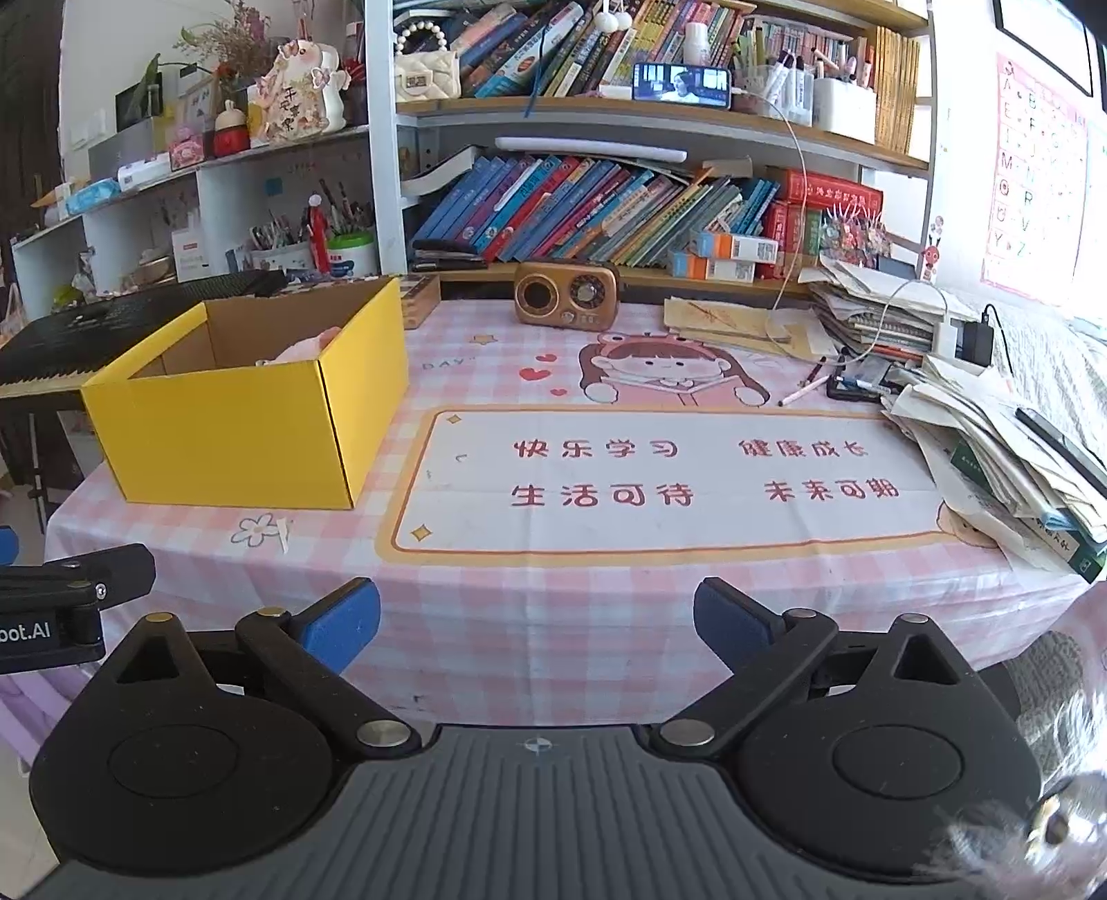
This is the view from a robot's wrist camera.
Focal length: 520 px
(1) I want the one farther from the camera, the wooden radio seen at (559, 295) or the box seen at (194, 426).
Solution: The wooden radio
